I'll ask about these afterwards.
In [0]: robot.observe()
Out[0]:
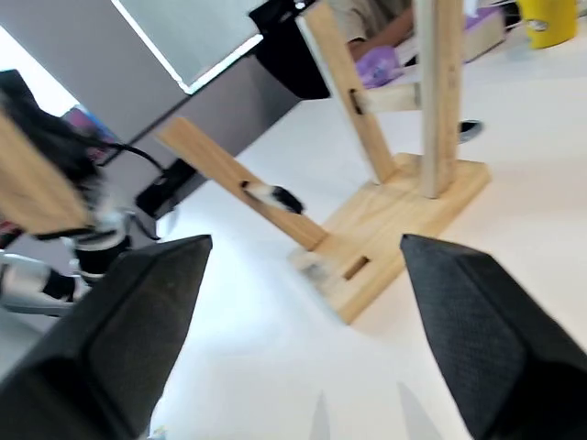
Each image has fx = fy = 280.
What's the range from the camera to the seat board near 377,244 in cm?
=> 31.1
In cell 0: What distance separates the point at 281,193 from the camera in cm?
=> 24.9
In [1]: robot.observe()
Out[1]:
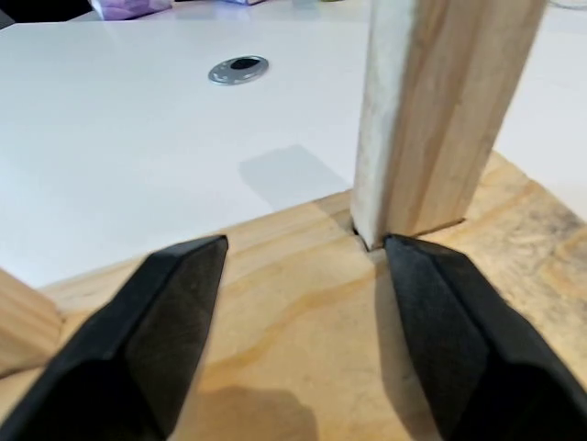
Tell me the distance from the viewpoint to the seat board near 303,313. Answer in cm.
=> 9.5
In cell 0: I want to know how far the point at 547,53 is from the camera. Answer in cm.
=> 44.4
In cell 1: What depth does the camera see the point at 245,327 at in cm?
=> 9.4
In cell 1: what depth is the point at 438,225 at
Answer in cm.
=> 10.9
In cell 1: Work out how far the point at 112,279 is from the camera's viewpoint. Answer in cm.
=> 11.0
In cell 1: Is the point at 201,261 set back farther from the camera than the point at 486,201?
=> no
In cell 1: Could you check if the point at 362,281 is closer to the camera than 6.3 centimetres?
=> no
